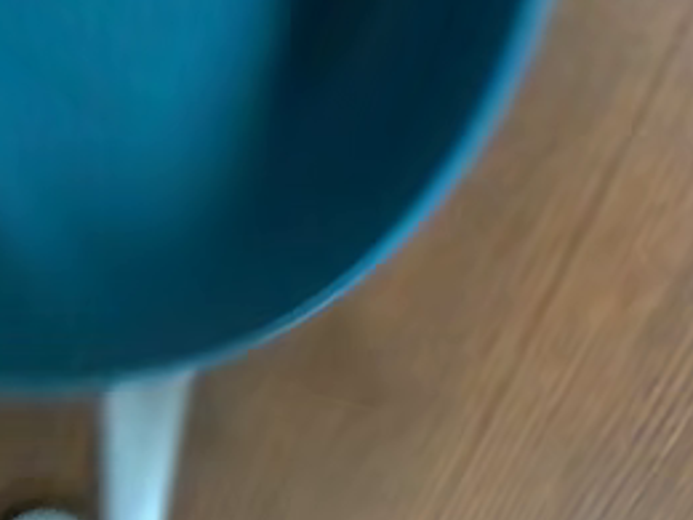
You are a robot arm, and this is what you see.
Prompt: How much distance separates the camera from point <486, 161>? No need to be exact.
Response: I'd estimate 19 cm.

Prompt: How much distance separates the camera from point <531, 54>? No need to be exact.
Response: I'd estimate 18 cm.

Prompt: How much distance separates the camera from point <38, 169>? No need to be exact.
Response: I'd estimate 20 cm.

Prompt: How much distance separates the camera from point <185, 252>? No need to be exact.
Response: I'd estimate 19 cm.

